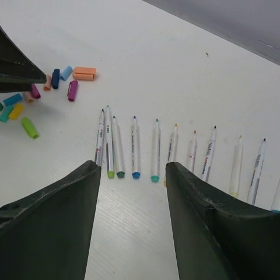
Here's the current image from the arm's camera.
Q: Determine whether the surface at (x=81, y=199) or the uncapped pens at (x=155, y=149) is closer to the camera.
A: surface at (x=81, y=199)
Q: From the camera's viewpoint, is the surface at (x=59, y=117) closer in than the surface at (x=135, y=198)? (Y/N)
A: N
Q: How far into the scene is the surface at (x=41, y=175), counting from the camera in mm? Number only.
A: 346
Q: Compare the depth of the surface at (x=128, y=169) and the surface at (x=78, y=252). Which is farther?
A: surface at (x=128, y=169)
Q: If I'm looking through this camera, how far away is the surface at (x=2, y=178) in mm? Number only.
A: 340
Q: Tell me how far it is between the surface at (x=128, y=169) and the uncapped pens at (x=155, y=149). [mm] Number only.
A: 55
